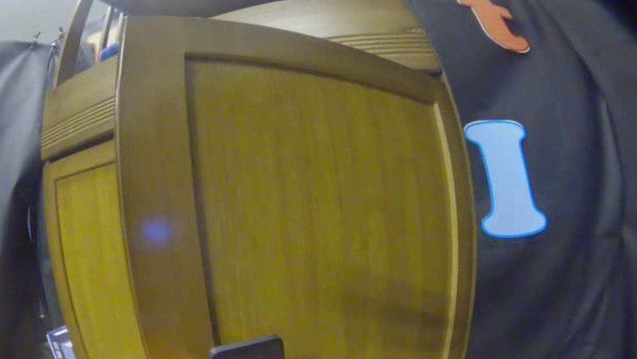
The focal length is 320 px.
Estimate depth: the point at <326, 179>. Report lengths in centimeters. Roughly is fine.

18 cm

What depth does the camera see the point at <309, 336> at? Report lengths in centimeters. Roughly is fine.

16 cm

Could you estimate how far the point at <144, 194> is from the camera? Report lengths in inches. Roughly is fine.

5 in

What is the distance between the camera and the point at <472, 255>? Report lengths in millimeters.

269 mm

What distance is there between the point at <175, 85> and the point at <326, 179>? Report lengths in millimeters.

100 mm

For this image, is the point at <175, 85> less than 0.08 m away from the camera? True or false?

false

